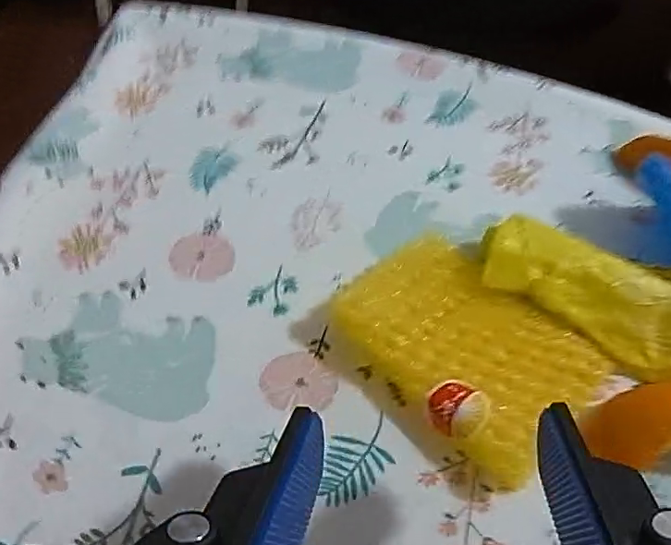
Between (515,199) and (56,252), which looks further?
(515,199)

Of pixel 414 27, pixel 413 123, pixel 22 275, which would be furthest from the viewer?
pixel 414 27

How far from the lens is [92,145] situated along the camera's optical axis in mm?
220

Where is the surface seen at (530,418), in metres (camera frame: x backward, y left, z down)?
(-0.154, -0.055, 0.043)

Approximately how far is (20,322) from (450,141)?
186 millimetres

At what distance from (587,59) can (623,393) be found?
1129 mm

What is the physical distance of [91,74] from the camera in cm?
24.2

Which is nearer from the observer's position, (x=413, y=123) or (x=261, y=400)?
(x=261, y=400)

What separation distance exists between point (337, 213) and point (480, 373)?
0.083 meters

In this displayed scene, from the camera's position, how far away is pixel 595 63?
1075 mm

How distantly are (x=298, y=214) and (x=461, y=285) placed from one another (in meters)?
0.067

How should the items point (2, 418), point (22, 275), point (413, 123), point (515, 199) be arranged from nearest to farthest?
1. point (2, 418)
2. point (22, 275)
3. point (515, 199)
4. point (413, 123)

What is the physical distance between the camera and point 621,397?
0.504ft

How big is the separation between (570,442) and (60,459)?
13.5cm

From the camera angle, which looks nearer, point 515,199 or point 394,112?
point 515,199

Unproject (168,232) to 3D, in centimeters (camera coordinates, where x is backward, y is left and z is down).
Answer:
(-19.9, 6.0, -1.4)

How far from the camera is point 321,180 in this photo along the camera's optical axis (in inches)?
8.69

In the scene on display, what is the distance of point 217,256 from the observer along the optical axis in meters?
0.195

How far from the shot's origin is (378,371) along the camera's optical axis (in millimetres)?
170

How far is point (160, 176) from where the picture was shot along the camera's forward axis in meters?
0.215

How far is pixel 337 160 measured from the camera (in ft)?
0.750

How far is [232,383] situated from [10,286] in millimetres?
88

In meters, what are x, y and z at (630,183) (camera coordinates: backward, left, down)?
(-0.237, -0.136, -0.042)
